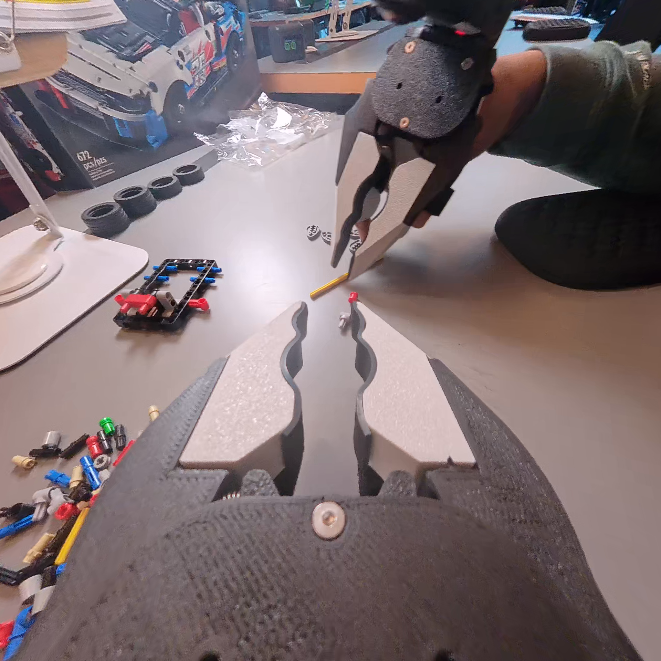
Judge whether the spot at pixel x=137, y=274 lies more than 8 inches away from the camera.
Yes.
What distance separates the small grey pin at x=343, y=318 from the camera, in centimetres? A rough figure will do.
22 centimetres.
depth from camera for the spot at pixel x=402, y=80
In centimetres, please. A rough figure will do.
18 centimetres.
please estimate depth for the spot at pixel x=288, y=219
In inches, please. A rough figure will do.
13 inches.
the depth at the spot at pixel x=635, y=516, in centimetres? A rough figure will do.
13 centimetres.
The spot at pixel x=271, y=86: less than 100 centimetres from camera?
Yes.
